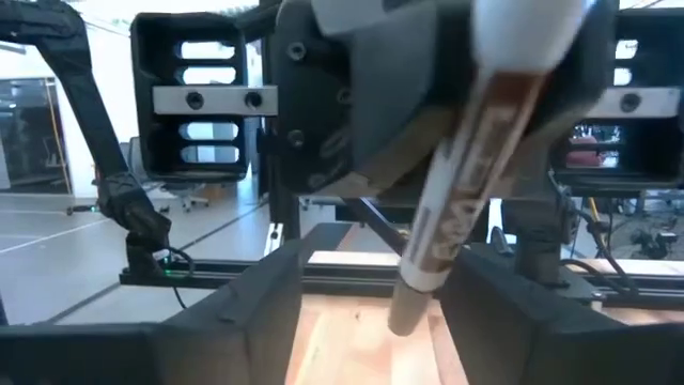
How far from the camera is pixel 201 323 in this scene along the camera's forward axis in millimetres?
57

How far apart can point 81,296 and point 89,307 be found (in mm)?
195

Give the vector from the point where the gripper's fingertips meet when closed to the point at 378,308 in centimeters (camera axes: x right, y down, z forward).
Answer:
(4.4, 13.5, 35.5)

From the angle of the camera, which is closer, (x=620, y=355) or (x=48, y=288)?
(x=620, y=355)

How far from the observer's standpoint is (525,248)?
1.535 feet

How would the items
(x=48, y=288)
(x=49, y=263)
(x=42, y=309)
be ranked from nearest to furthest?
(x=42, y=309), (x=48, y=288), (x=49, y=263)

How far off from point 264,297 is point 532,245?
0.48 m

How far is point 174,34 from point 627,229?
121.62 inches

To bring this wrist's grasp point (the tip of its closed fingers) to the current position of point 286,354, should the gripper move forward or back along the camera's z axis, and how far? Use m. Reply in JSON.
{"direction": "back", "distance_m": 0.023}

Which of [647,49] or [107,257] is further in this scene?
[107,257]

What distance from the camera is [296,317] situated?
0.10 metres

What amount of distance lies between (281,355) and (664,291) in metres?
0.59

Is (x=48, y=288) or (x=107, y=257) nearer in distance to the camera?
(x=48, y=288)

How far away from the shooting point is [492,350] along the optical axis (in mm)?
75

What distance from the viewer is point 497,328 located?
7.2cm

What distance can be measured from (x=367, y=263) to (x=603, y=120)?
0.48 m

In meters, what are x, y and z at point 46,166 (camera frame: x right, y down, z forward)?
(-3.701, -0.354, 4.343)

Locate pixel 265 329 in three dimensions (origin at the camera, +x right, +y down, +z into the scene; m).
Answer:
(-0.014, 0.027, 0.068)

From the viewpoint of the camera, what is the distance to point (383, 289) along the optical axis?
493 mm

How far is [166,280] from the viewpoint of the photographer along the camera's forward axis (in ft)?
1.77

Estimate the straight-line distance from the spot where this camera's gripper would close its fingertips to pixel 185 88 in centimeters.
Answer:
8.8

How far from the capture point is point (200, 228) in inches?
140.82

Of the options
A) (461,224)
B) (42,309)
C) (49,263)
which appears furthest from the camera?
(49,263)

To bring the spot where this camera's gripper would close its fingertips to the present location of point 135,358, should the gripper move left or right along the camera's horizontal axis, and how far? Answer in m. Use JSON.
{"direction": "left", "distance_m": 0.031}

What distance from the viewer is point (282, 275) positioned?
0.08 m

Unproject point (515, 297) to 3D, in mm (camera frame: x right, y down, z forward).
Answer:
(35, 20, 68)

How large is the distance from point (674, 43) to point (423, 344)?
349 millimetres
